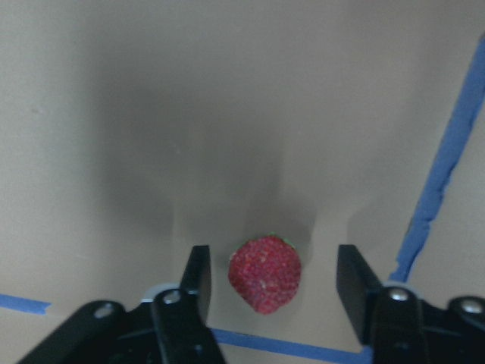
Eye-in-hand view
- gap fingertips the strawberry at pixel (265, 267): 0.6 cm
